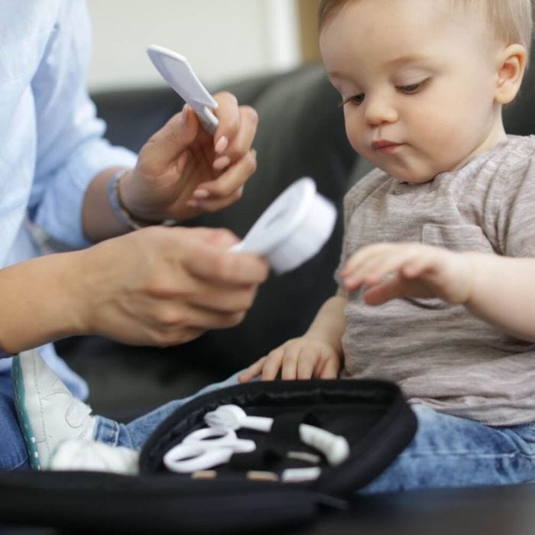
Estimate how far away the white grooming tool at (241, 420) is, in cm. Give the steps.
Opposite edges: (204, 417), (273, 419)
True span across the line of sight: about 5.0 cm
Apparent span = sqrt((273 - 204)^2 + (419 - 417)^2) = 69 px
Focal length: about 1360 px
Depth = focal length * true span / apparent span = 1360 * 5.0 / 69 = 98.6 cm
